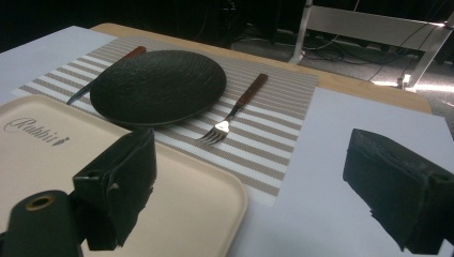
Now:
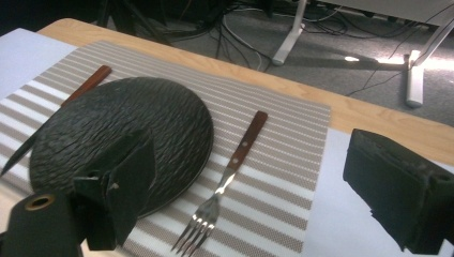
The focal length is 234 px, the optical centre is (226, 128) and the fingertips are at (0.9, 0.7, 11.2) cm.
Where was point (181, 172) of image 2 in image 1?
[200, 101]
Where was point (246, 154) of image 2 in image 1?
[250, 98]
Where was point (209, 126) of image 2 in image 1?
[223, 77]
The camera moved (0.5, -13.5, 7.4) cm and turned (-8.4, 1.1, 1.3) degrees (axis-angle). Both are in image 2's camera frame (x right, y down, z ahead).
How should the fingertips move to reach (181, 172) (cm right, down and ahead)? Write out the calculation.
Match in image 1: (200, 101)
Lens distortion: small
With the camera's turn undone = (200, 101) rotated by (8.4, -1.1, -1.3) degrees = (194, 66)
Shift in y = 66 - 172 = -106 px
Pixels from centre = 66 - 128 = -62 px
Depth = (focal length × move down - pixels from centre × move ahead) / shift = (234 × (-13.5) - (-62) × 7.4) / (-106) = (-3159 - (-458.8)) / (-106) = -2700.2 / (-106) = 25.5 cm
Right of the camera = (x - centre x) × depth / focal length = (181 - 226) × 25.5 / 234 = -4.9 cm
Down from the camera = (y - centre y) × depth / focal length = (172 - 128) × 25.5 / 234 = 4.8 cm
Offset = (right, down, depth) - fingertips = (-4.9, 4.8, 25.5) - (0.9, 0.7, 11.2) = (-5.8, 4.1, 14.3) cm
Between the fingers? no
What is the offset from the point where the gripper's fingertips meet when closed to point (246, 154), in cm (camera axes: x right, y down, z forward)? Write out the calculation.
Match in image 1: (250, 98)
Lens distortion: small
With the camera's turn undone = (250, 98) rotated by (8.4, -1.1, -1.3) degrees = (245, 62)
Shift in y = 62 - 154 = -92 px
Pixels from centre = 62 - 128 = -66 px
Depth = (focal length × move down - pixels from centre × move ahead) / shift = (234 × (-13.5) - (-66) × 7.4) / (-92) = (-3159 - (-488.4)) / (-92) = -2670.6 / (-92) = 29.0 cm
Right of the camera = (x - centre x) × depth / focal length = (246 - 226) × 29.0 / 234 = 2.5 cm
Down from the camera = (y - centre y) × depth / focal length = (154 - 128) × 29.0 / 234 = 3.2 cm
Offset = (right, down, depth) - fingertips = (2.5, 3.2, 29.0) - (0.9, 0.7, 11.2) = (1.6, 2.5, 17.8) cm
Between the fingers? no
